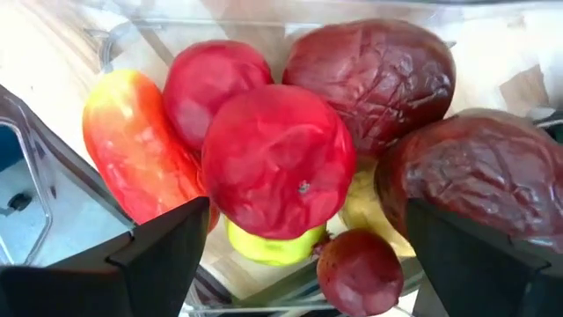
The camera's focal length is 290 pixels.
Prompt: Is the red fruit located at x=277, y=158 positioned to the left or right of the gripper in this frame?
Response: left

